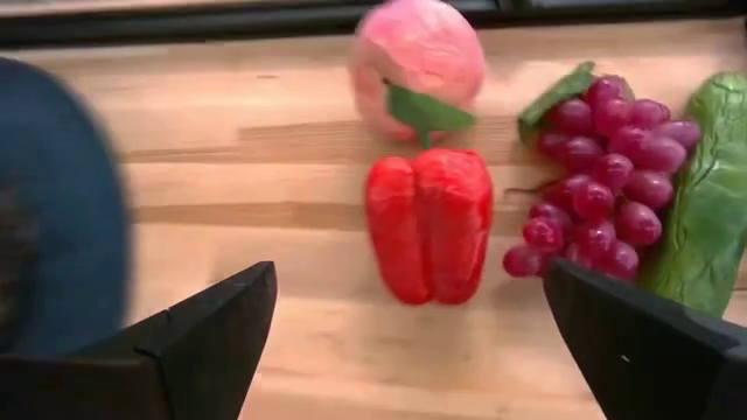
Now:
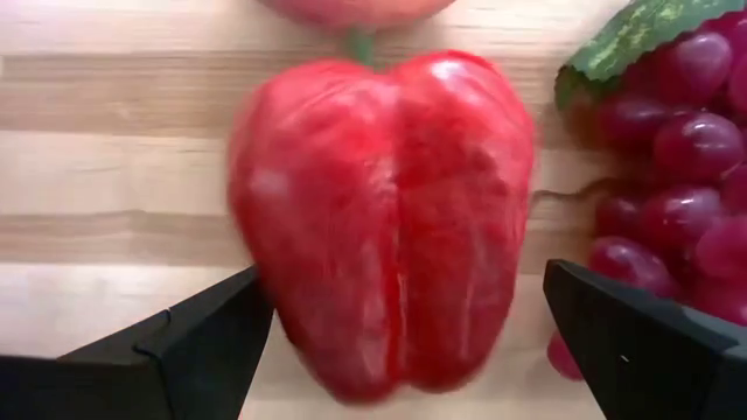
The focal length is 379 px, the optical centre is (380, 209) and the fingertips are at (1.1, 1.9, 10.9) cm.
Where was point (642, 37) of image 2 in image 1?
[548, 102]
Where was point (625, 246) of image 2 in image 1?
[548, 205]
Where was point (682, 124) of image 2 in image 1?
[566, 143]
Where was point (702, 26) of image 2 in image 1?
[574, 95]
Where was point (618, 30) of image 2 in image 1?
[540, 100]
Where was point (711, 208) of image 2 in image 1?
[583, 184]
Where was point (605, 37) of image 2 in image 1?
[536, 104]
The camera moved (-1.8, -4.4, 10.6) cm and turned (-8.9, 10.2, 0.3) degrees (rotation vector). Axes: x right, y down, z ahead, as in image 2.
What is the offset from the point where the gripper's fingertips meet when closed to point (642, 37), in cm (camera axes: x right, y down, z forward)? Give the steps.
In image 1: (548, 102)
Lens distortion: small
Without the rotation = (548, 102) rotated by (8.9, -10.2, -0.3) degrees = (479, 43)
Shift in x = 479 − 642 = -163 px
Pixels from centre = 479 − 380 = 99 px
Depth = (focal length × move right − pixels from centre × move ahead) / shift = (379 × (-1.8) − 99 × 10.6) / (-163) = (-682.2 − 1049.4) / (-163) = -1731.6 / (-163) = 10.6 cm
Right of the camera = (x − centre x) × depth / focal length = (642 − 380) × 10.6 / 379 = 7.3 cm
Down from the camera = (y − centre y) × depth / focal length = (37 − 209) × 10.6 / 379 = -4.8 cm
Offset = (right, down, depth) − fingertips = (7.3, -4.8, 10.6) − (1.1, 1.9, 10.9) = (6.2, -6.7, -0.3) cm
Is that point where the fingertips would close? no
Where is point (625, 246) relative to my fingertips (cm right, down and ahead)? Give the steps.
In image 1: (548, 205)
Lens distortion: small
Without the rotation = (548, 205) rotated by (8.9, -10.2, -0.3) degrees = (474, 147)
Shift in x = 474 − 625 = -151 px
Pixels from centre = 474 − 380 = 94 px
Depth = (focal length × move right − pixels from centre × move ahead) / shift = (379 × (-1.8) − 94 × 10.6) / (-151) = (-682.2 − 996.4) / (-151) = -1678.6 / (-151) = 11.1 cm
Right of the camera = (x − centre x) × depth / focal length = (625 − 380) × 11.1 / 379 = 7.2 cm
Down from the camera = (y − centre y) × depth / focal length = (246 − 209) × 11.1 / 379 = 1.1 cm
Offset = (right, down, depth) − fingertips = (7.2, 1.1, 11.1) − (1.1, 1.9, 10.9) = (6.1, -0.8, 0.2) cm
Is that point where the fingertips would close? no
